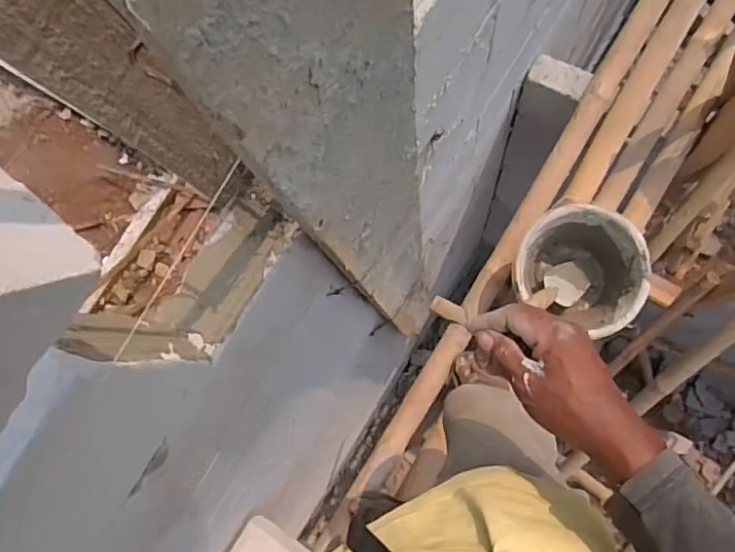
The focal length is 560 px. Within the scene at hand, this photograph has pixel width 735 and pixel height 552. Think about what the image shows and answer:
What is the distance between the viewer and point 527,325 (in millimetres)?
415

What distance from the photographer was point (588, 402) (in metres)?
0.38

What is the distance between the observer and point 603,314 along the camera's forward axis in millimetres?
1130

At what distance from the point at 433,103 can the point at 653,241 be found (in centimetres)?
100.2

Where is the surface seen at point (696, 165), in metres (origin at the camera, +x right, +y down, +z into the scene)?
(0.771, -0.259, 1.300)

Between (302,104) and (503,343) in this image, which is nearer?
(302,104)

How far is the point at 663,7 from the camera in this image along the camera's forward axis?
4.508 ft

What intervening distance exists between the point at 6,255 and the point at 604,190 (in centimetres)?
135.8

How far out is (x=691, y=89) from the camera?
1315 millimetres

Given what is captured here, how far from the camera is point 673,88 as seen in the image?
132.1 centimetres

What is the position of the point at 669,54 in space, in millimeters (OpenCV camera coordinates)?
(728, -533, 1349)

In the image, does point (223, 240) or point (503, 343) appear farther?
point (223, 240)

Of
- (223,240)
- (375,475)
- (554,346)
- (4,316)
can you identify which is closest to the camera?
(4,316)

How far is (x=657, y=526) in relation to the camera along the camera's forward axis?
1.127ft

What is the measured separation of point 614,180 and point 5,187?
1.35 metres

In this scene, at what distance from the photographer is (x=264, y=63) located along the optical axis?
10.89 inches

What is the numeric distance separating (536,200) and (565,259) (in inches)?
6.13

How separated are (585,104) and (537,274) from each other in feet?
1.43

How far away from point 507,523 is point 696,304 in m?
2.26

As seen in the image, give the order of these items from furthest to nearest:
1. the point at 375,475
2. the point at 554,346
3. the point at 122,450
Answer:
the point at 375,475 > the point at 122,450 > the point at 554,346

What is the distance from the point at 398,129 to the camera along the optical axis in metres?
0.55

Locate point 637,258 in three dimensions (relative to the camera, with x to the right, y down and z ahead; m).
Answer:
(0.535, -0.034, 1.097)

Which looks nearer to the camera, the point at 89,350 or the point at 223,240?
the point at 89,350
